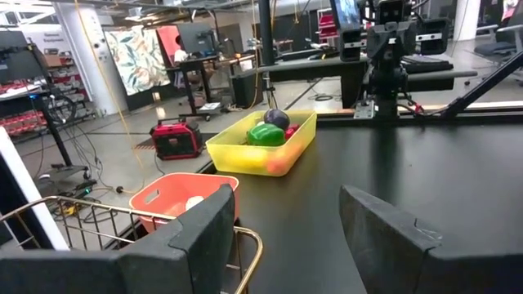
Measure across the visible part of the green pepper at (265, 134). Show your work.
True size ≈ 8.0 cm
Endpoints: (248, 134), (283, 134)
Size in pixels = 283 - 248 = 35 px
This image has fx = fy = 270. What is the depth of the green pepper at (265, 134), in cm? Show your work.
Depth = focal length × true size / size in pixels = 270 × 8.0 / 35 = 61.7 cm
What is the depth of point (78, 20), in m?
4.97
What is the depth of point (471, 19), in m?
4.13
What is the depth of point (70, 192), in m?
2.59
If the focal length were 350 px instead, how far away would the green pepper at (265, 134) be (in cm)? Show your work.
Depth = focal length × true size / size in pixels = 350 × 8.0 / 35 = 80.0 cm
